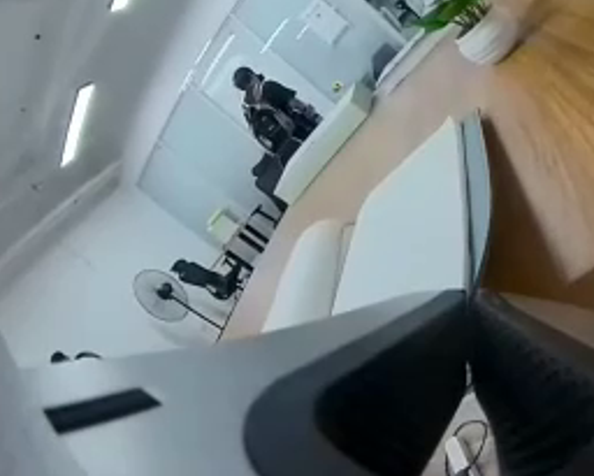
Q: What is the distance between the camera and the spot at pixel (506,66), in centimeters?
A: approx. 23.6 centimeters
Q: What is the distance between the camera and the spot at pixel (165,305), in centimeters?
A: approx. 498.0 centimeters
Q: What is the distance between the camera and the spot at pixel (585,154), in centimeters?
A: approx. 11.3 centimeters
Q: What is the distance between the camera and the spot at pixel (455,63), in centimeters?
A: approx. 38.4 centimeters
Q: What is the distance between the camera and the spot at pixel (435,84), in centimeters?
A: approx. 41.4 centimeters
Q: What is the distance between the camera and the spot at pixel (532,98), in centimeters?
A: approx. 17.5 centimeters
